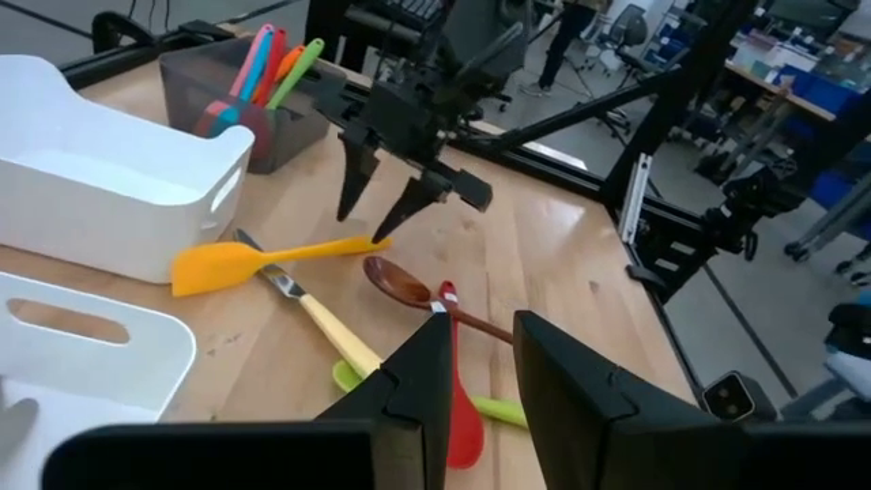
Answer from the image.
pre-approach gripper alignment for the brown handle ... Right by 0.030 m, then down by 0.143 m
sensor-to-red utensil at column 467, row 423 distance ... 0.296 m
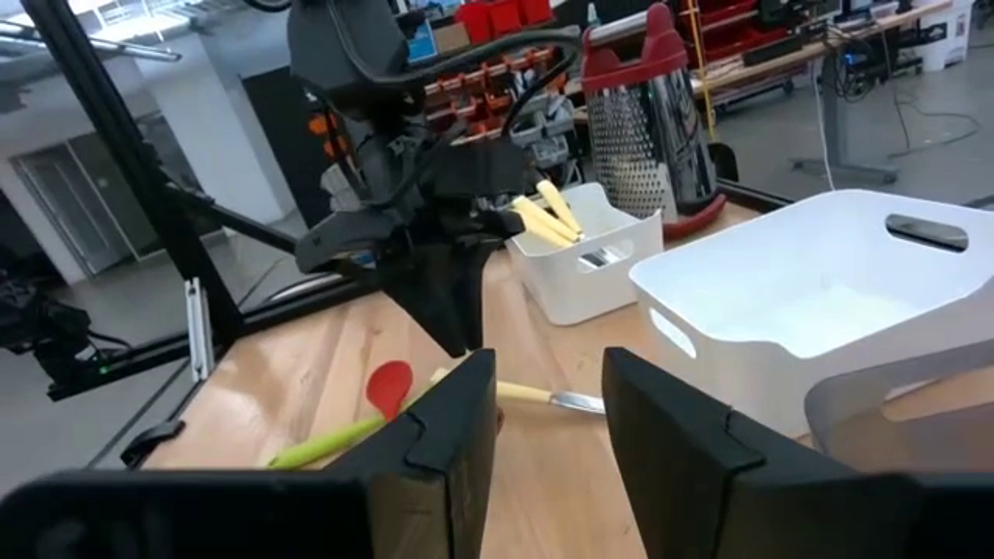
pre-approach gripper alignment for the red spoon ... Left by 0.108 m, then down by 0.185 m
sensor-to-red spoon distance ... 0.446 m
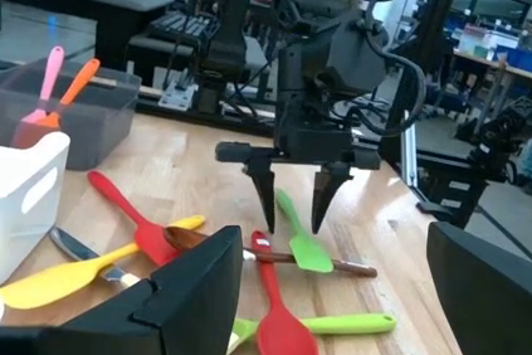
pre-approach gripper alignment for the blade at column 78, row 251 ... Left by 0.195 m, then down by 0.129 m
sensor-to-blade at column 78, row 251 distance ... 0.344 m
